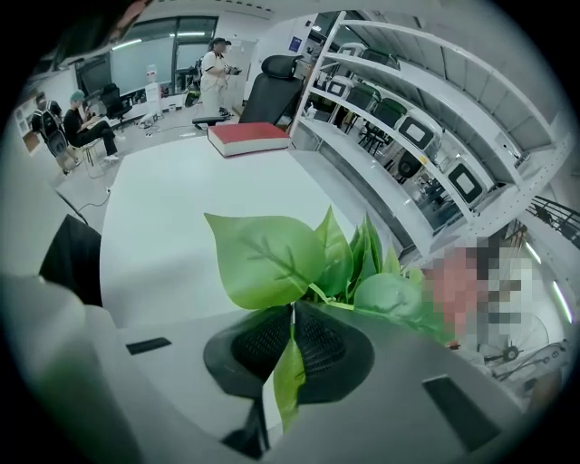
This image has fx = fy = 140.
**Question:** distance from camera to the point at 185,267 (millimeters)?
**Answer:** About 200mm.

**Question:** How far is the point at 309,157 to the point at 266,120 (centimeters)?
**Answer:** About 130.8cm.

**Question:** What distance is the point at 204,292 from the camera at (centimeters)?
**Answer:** About 19.2cm.

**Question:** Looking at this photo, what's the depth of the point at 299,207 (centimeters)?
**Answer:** About 35.6cm.

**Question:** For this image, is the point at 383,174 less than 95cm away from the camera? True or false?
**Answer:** False.

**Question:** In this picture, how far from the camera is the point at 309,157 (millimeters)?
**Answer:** About 1846mm.

